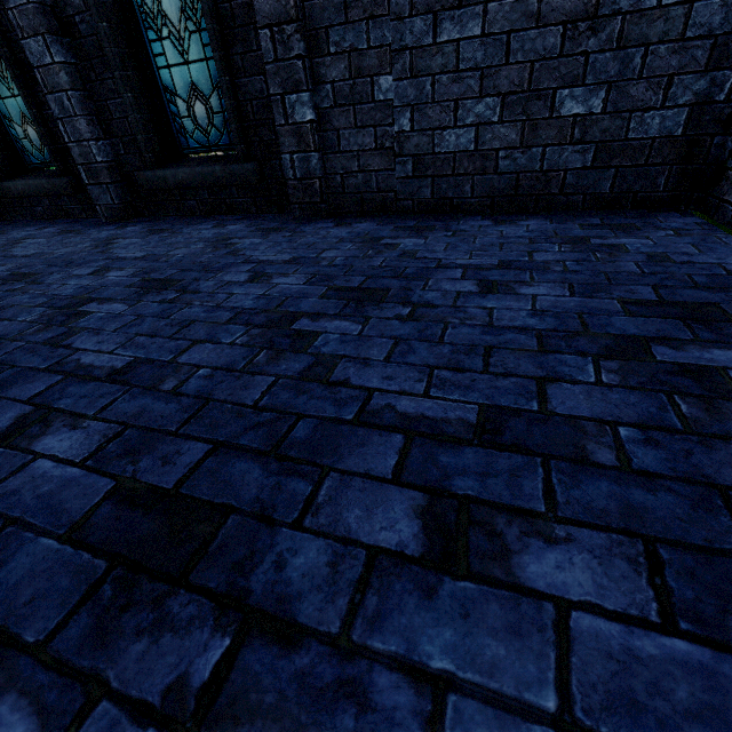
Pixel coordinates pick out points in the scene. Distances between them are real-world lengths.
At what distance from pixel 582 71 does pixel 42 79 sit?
5.65 m

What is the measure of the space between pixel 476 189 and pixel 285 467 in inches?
132

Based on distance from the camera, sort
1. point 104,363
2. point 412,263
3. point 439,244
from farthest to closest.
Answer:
point 439,244, point 412,263, point 104,363

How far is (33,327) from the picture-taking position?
6.79 feet

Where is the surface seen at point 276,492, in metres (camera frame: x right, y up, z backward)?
(-0.24, -0.33, -0.97)

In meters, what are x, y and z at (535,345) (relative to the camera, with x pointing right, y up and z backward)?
(0.68, 0.08, -1.46)

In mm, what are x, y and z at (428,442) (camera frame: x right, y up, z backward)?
(183, -223, -1073)

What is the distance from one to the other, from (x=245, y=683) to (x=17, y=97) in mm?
7644

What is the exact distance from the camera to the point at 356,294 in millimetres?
2072

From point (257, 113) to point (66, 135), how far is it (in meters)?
2.61

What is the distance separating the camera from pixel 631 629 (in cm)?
65

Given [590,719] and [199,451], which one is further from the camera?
[199,451]

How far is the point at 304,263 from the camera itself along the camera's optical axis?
8.69 feet

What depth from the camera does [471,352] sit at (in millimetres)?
1458

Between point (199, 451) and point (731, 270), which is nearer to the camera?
point (199, 451)

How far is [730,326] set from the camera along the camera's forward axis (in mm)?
1457

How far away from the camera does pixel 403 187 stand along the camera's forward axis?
3650mm

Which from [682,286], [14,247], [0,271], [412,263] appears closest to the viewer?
[682,286]

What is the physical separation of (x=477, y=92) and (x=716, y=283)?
2405 millimetres

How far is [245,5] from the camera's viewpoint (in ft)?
11.3

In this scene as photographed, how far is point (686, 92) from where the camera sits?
2.68 metres

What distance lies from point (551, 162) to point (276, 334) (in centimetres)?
295
